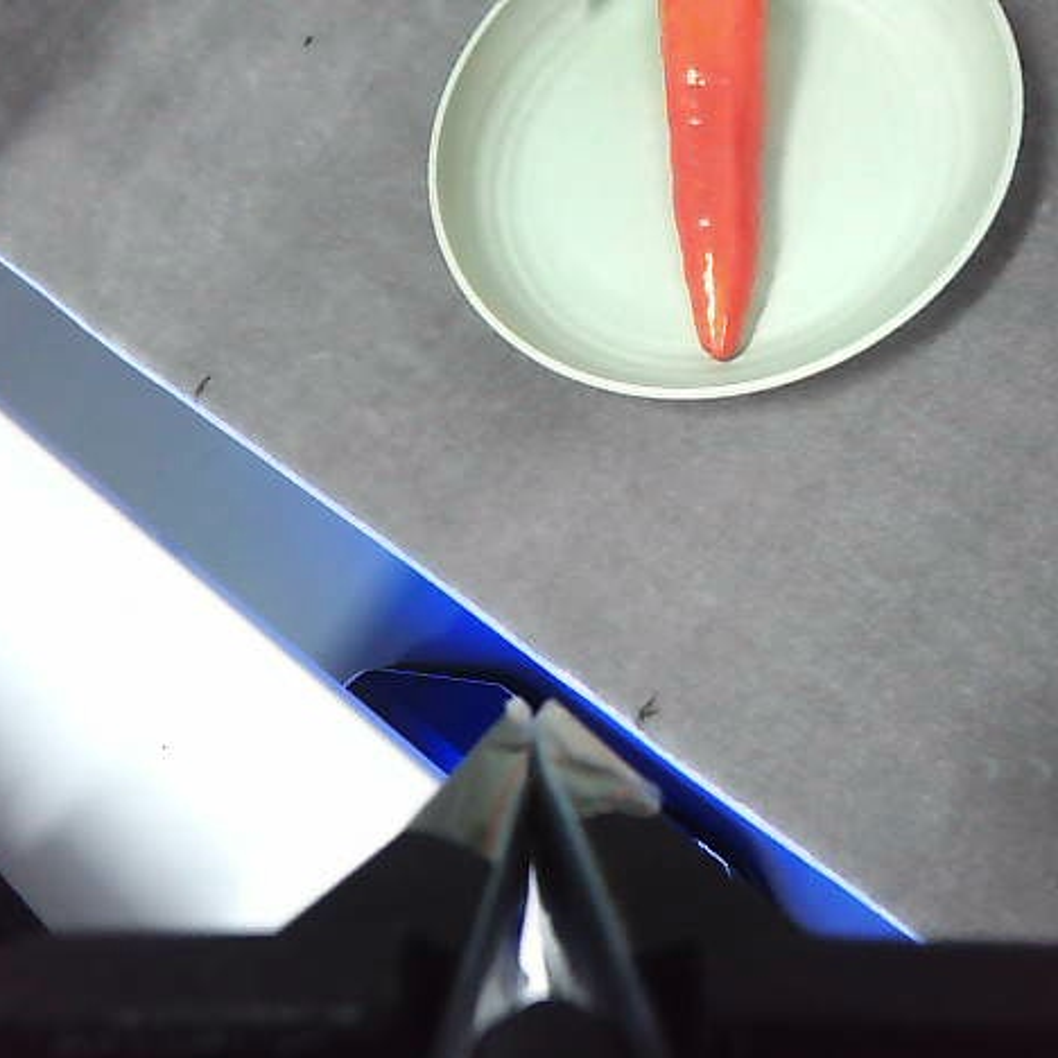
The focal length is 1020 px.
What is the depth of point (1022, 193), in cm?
34.1
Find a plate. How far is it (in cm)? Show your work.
Location: (896, 100)
Edge pixels: (430, 198), (1000, 198)
Span in pixels = 1000 - 430 = 570 px
Actual span ~ 19.1 cm
Distance from the camera = focal length * actual span / span in pixels = 1020 * 19.1 / 570 = 34.2 cm
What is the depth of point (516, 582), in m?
0.352
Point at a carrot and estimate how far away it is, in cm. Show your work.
Location: (710, 35)
Edge pixels: (672, 179), (760, 179)
Span in pixels = 760 - 672 = 88 px
Actual span ~ 3.0 cm
Distance from the camera = focal length * actual span / span in pixels = 1020 * 3.0 / 88 = 34.8 cm
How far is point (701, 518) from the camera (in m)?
0.341
